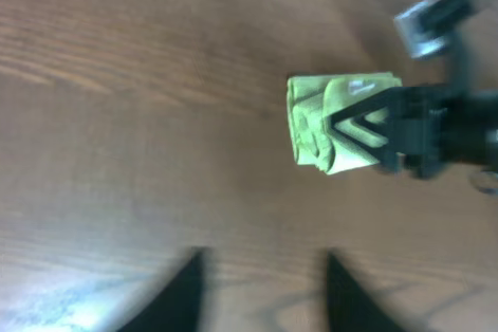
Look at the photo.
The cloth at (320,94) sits 15.2 inches from the camera.
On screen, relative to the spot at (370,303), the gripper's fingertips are higher.
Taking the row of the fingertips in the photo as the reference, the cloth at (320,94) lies above it.
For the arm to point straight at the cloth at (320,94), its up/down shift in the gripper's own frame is 2.0 inches down.
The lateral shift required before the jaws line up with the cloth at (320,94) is 2.6 inches to the right.
